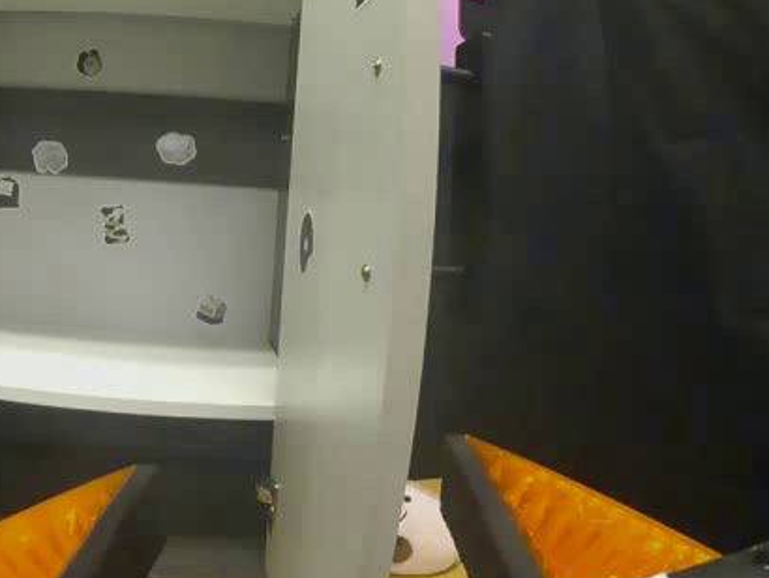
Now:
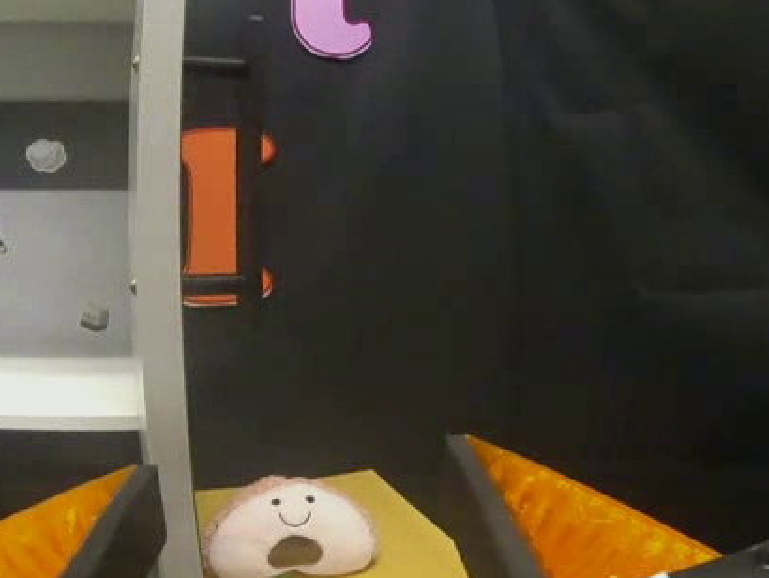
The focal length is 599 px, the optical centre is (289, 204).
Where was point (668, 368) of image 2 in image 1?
[745, 393]
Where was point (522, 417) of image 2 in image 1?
[599, 432]
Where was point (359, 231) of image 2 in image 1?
[465, 242]
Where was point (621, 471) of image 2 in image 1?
[689, 493]
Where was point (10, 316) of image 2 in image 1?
[127, 304]
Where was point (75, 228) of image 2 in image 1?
[201, 221]
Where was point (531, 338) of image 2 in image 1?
[617, 358]
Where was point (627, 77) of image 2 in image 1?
[727, 106]
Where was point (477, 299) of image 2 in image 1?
[570, 316]
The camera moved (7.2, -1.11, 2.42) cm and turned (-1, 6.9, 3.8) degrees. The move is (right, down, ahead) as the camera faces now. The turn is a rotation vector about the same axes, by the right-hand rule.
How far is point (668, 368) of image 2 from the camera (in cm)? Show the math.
Match in image 1: (745, 393)
Lens distortion: too large to triangulate
Depth by eye ≈ 89.7 cm
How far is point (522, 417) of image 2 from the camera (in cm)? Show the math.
Match in image 1: (599, 432)
Lens distortion: too large to triangulate
Depth by eye ≈ 113.9 cm
